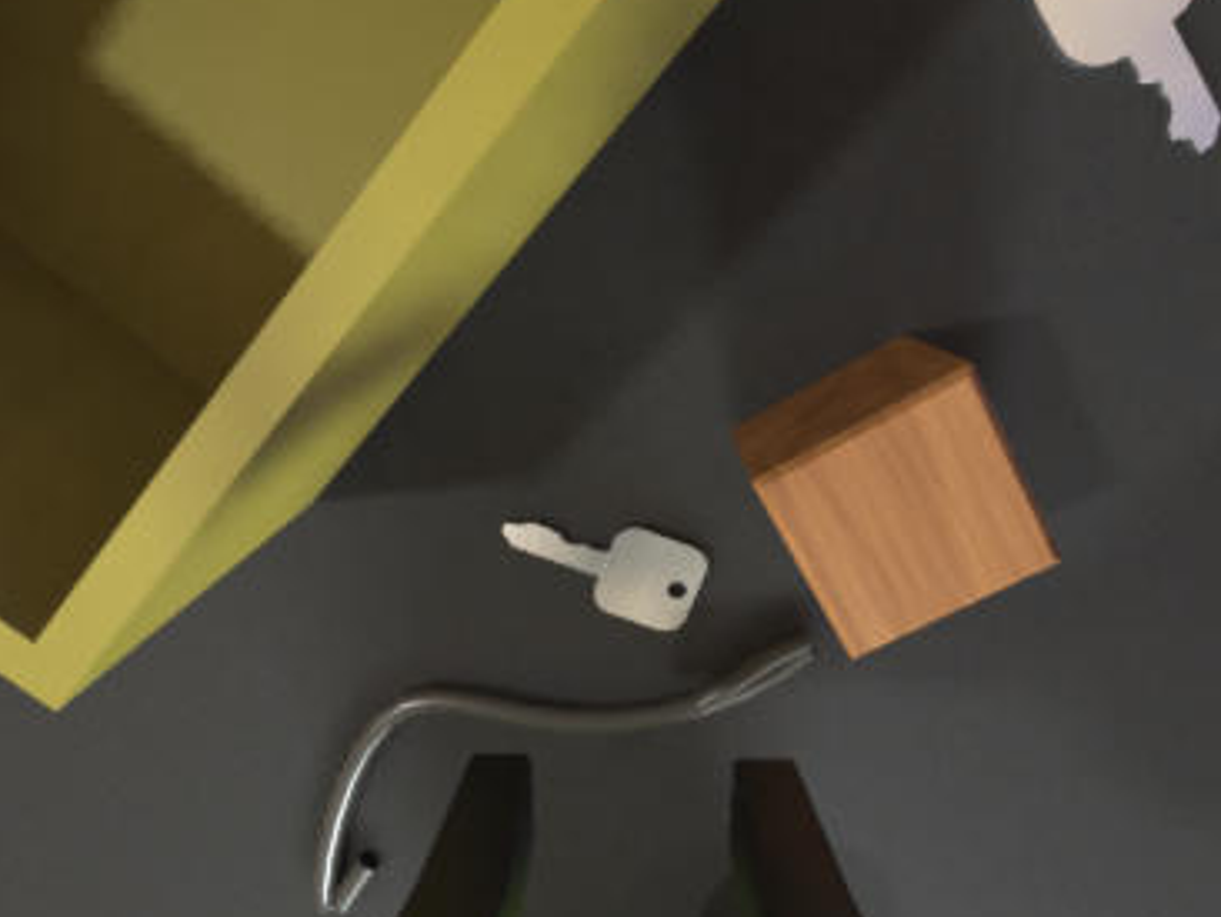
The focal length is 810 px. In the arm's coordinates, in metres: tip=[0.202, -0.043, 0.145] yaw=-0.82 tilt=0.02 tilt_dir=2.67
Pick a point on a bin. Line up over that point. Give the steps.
Bin: at (101, 95)
Going straight down, the gripper lands at: (636, 644)
Offset right in the image ≈ -0.093 m
Offset up in the image ≈ 0.106 m
Image right, in the arm's axes = (cos(yaw), sin(yaw)) = (cos(-0.82), sin(-0.82)) = (0.682, -0.731)
Image up, in the arm's axes = (-sin(yaw), cos(yaw)) = (0.731, 0.682)
Move = offset right * image right + offset up * image up = -0.093 * (0.682, -0.731) + 0.106 * (0.731, 0.682) = (0.014, 0.140) m
New position = tip + move = (0.202, -0.043) + (0.014, 0.140) = (0.216, 0.097) m
Distance to move = sqrt(0.014^2 + 0.140^2) = 0.141 m
Already lined up (within 0.02 m)? 0.141 >= 0.02, so no
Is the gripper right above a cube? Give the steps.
Cube: at (895, 491)
Going straight down, the gripper lands at: (636, 644)
Offset right in the image ≈ 0.038 m
Offset up in the image ≈ 0.047 m
Image right, in the arm's axes = (cos(yaw), sin(yaw)) = (cos(-0.82), sin(-0.82)) = (0.682, -0.731)
Image up, in the arm's axes = (-sin(yaw), cos(yaw)) = (0.731, 0.682)
Move = offset right * image right + offset up * image up = 0.038 * (0.682, -0.731) + 0.047 * (0.731, 0.682) = (0.060, 0.004) m
New position = tip + move = (0.202, -0.043) + (0.060, 0.004) = (0.262, -0.039) m
Distance to move = sqrt(0.060^2 + 0.004^2) = 0.060 m
Lined up (within 0.02 m)? 0.060 >= 0.02, so no
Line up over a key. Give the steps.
Key: at (625, 568)
Going straight down, the gripper lands at: (636, 644)
Offset right in the image ≈ -0.003 m
Offset up in the image ≈ 0.019 m
Image right, in the arm's axes = (cos(yaw), sin(yaw)) = (cos(-0.82), sin(-0.82)) = (0.682, -0.731)
Image up, in the arm's axes = (-sin(yaw), cos(yaw)) = (0.731, 0.682)
Move = offset right * image right + offset up * image up = -0.003 * (0.682, -0.731) + 0.019 * (0.731, 0.682) = (0.012, 0.015) m
New position = tip + move = (0.202, -0.043) + (0.012, 0.015) = (0.214, -0.028) m
Distance to move = sqrt(0.012^2 + 0.015^2) = 0.019 m
Already lined up (within 0.02 m)? 0.019 < 0.02, so yes
